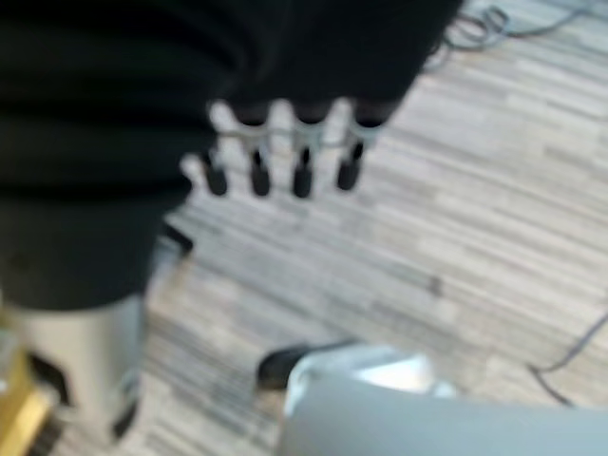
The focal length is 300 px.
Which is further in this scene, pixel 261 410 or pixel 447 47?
pixel 447 47

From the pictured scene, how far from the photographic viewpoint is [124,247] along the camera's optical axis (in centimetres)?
7.6

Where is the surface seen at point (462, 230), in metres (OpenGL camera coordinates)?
(0.365, 0.026, -0.638)

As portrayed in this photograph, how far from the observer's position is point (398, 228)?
2.123 ft

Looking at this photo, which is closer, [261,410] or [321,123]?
[321,123]

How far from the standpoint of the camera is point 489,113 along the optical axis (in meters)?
0.746

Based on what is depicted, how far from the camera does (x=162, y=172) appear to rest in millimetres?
69

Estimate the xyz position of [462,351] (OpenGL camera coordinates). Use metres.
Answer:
(0.314, -0.200, -0.551)

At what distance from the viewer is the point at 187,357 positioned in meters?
0.577

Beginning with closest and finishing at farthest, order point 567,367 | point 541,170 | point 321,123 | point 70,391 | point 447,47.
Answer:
point 70,391 < point 321,123 < point 567,367 < point 541,170 < point 447,47

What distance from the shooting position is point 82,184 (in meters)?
0.061

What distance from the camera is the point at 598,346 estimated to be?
1.766ft

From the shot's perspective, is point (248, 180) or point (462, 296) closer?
point (462, 296)

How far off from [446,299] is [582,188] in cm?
41.6

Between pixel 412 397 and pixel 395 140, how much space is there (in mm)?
690

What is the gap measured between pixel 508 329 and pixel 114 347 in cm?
66.7

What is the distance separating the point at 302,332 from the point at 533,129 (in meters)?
0.730

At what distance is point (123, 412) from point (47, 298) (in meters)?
0.072

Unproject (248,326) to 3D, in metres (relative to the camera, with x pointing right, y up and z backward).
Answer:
(-0.082, -0.165, -0.591)

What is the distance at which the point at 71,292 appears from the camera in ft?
0.259

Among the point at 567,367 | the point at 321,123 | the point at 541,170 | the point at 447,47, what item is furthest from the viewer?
the point at 447,47

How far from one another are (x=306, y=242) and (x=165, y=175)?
581 millimetres

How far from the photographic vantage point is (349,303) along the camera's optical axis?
0.594 metres
